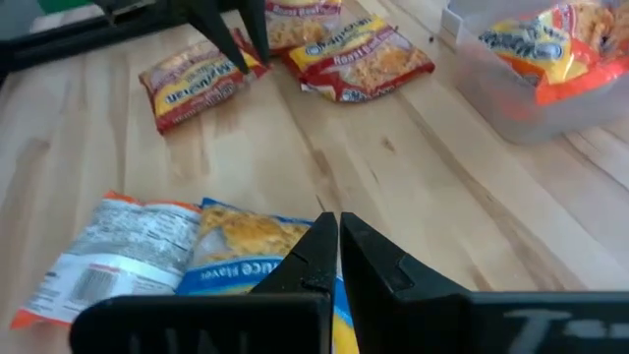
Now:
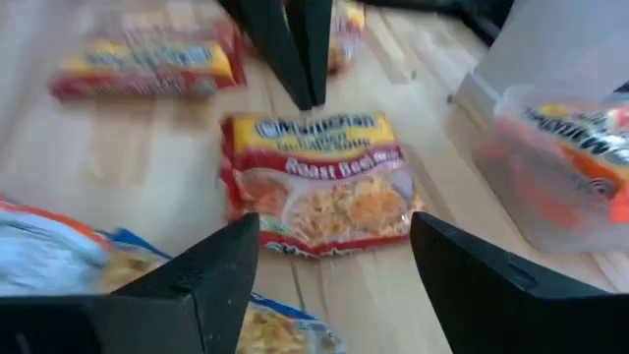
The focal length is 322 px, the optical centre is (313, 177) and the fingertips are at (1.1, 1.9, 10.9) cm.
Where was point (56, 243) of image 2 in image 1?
[172, 215]
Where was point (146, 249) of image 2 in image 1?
[220, 205]
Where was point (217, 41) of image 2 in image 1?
[240, 49]
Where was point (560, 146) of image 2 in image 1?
[503, 56]
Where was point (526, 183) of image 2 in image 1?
[491, 93]
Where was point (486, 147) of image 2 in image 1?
[459, 73]
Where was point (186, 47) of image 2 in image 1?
[224, 60]
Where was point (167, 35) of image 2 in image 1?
[206, 61]
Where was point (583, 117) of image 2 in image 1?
[521, 27]
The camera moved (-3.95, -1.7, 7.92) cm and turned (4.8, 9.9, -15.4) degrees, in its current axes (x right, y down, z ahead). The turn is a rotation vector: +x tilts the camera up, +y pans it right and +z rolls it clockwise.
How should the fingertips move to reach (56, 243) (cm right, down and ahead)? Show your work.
Match in image 1: (172, 215)
Lens distortion: small
Without the rotation = (172, 215) rotated by (-4.8, -9.9, 15.4) degrees = (89, 196)
Shift in y = 196 - 243 = -47 px
Pixels from centre = 196 - 177 = 19 px
Depth = (focal length * move down - pixels from centre * move ahead) / shift = (322 * (-1.7) - 19 * 7.92) / (-47) = (-547.4 - 150.48) / (-47) = -697.88 / (-47) = 14.8 cm
Right of the camera ≈ -12.0 cm
Down from the camera ≈ 3.1 cm
From the fingertips = (right, down, depth) - fingertips = (-12.0, 3.1, 14.8) - (1.1, 1.9, 10.9) = (-13.1, 1.2, 3.9) cm
Between the fingers? no
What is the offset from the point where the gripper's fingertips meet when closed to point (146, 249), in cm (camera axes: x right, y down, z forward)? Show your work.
Match in image 1: (220, 205)
Lens distortion: small
Without the rotation = (220, 205) rotated by (-4.8, -9.9, 15.4) degrees = (147, 199)
Shift in y = 199 - 249 = -50 px
Pixels from centre = 199 - 177 = 22 px
Depth = (focal length * move down - pixels from centre * move ahead) / shift = (322 * (-1.7) - 22 * 7.92) / (-50) = (-547.4 - 174.24) / (-50) = -721.64 / (-50) = 14.4 cm
Right of the camera = (x - centre x) * depth / focal length = (146 - 313) * 14.4 / 322 = -7.5 cm
Down from the camera = (y - centre y) * depth / focal length = (249 - 177) * 14.4 / 322 = 3.2 cm
From the fingertips = (right, down, depth) - fingertips = (-7.5, 3.2, 14.4) - (1.1, 1.9, 10.9) = (-8.6, 1.3, 3.5) cm
Between the fingers? no
